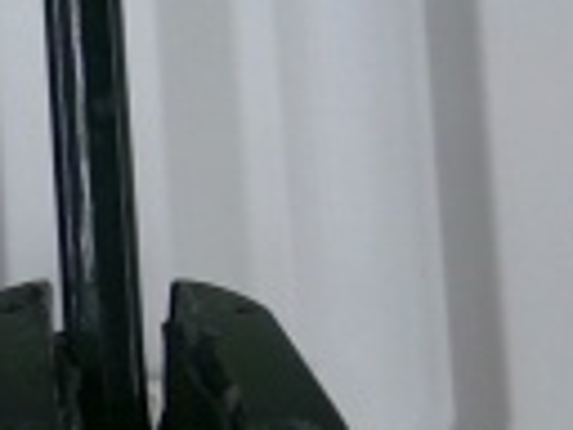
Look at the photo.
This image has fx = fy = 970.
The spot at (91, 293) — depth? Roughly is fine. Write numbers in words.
Ten centimetres.
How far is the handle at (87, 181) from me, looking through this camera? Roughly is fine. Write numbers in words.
Ten centimetres.
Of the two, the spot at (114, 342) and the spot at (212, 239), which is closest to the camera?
The spot at (114, 342).
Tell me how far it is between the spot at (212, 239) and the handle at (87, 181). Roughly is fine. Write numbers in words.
Eight centimetres.
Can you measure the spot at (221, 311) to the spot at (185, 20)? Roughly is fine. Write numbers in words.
Nine centimetres.
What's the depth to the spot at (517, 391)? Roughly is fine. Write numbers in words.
Nineteen centimetres.
